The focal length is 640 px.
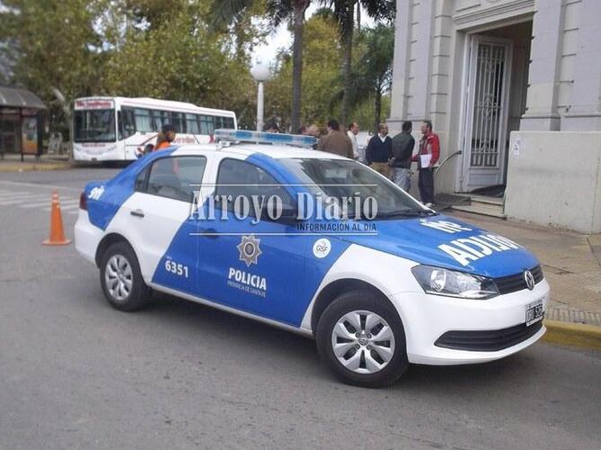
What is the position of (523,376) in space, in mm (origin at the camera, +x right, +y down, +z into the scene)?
(1725, 1177, 4931)

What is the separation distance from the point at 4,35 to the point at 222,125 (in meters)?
10.8

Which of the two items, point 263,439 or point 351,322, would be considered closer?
point 263,439

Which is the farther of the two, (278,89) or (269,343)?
(278,89)

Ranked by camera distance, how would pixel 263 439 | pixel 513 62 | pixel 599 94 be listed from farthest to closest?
pixel 513 62
pixel 599 94
pixel 263 439

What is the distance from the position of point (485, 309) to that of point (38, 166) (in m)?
26.3

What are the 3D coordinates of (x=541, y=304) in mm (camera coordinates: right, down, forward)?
(1801, 597, 4763)

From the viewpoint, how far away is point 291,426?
3920mm

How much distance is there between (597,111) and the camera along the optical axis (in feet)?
33.5

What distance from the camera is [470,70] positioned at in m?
13.9

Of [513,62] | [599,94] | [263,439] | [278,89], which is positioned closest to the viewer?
[263,439]

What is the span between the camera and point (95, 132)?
89.8ft

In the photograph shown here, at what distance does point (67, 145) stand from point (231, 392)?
134 ft

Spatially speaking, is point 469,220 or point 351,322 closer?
point 351,322

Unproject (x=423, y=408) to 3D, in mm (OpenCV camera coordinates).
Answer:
(828, 1230, 4271)

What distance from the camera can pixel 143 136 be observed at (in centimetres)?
2773

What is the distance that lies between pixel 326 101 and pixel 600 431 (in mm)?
41194

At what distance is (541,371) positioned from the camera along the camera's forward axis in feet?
16.6

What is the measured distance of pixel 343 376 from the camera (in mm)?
4577

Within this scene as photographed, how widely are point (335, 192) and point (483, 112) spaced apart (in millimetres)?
9974

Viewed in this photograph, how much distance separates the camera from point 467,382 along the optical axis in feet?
15.7

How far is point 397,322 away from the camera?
14.3 ft

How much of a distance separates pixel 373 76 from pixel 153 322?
940 inches
